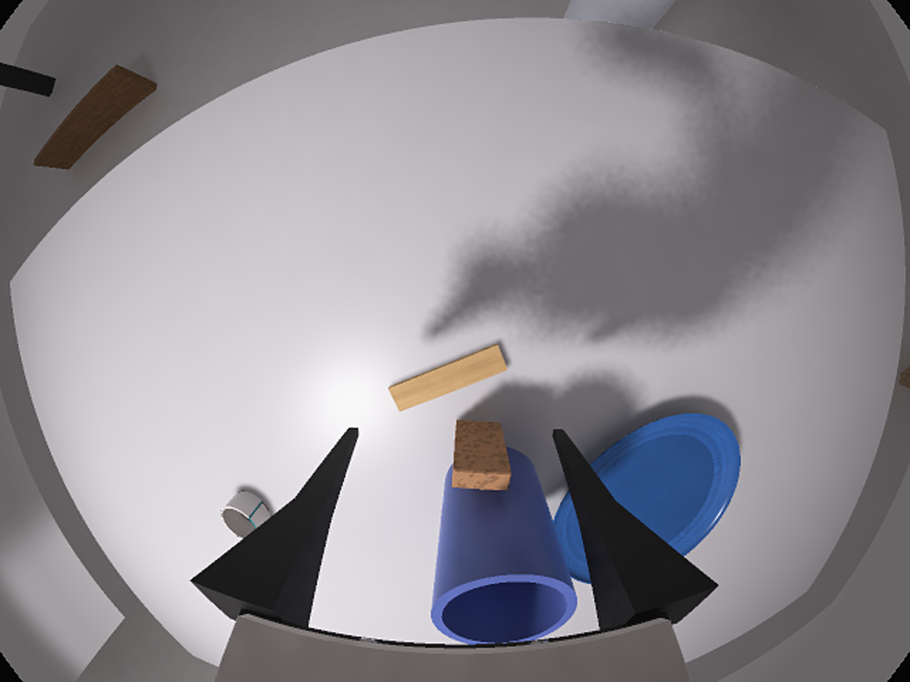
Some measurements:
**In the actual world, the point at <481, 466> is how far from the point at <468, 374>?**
58 mm

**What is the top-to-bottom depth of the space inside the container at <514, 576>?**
102 mm

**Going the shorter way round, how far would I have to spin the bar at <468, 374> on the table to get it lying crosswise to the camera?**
23 deg

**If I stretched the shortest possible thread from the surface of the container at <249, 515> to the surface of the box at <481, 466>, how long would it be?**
177 mm

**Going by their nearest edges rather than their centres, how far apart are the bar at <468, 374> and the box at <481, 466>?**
19 mm

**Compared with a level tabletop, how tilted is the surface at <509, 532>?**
90 deg

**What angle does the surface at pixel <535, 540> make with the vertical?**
1 deg

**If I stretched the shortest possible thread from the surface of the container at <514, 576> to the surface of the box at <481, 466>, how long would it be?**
6 mm

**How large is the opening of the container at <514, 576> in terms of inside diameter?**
56 mm

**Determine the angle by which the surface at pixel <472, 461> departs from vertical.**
0 deg

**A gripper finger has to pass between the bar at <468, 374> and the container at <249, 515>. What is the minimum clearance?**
157 mm

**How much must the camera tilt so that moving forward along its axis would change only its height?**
12 deg

